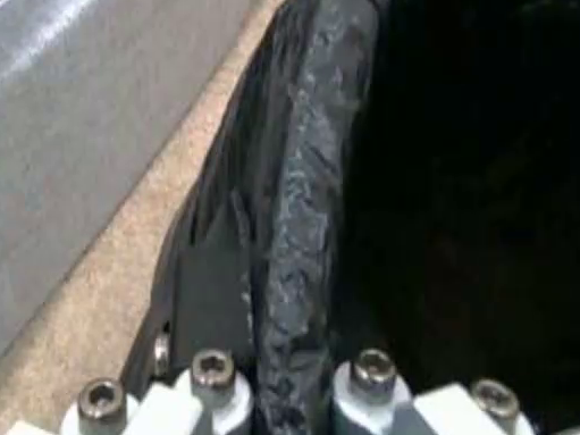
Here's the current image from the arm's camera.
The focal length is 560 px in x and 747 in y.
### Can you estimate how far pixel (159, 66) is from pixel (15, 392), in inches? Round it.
9 in

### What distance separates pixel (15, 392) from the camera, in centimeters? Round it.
40 cm

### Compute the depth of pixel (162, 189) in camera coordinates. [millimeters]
507 mm

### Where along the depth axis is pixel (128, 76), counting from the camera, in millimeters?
429 mm

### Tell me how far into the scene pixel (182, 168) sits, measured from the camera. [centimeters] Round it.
52 cm

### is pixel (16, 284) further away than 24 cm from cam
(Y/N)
Y

